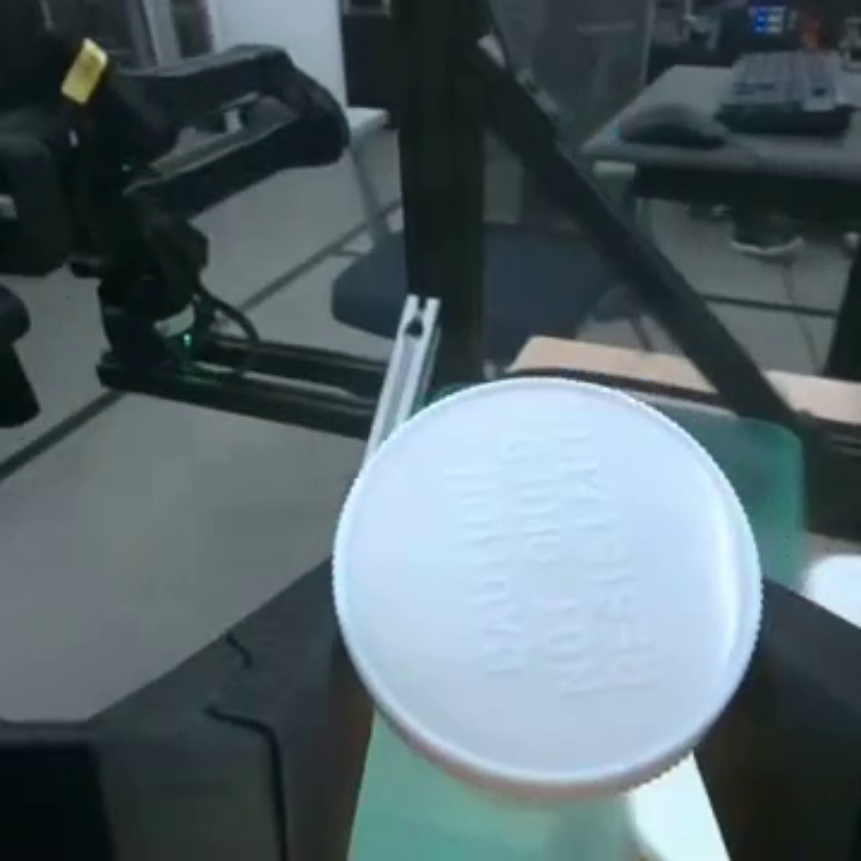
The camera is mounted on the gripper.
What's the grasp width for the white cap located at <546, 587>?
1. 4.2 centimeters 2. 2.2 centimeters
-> 1
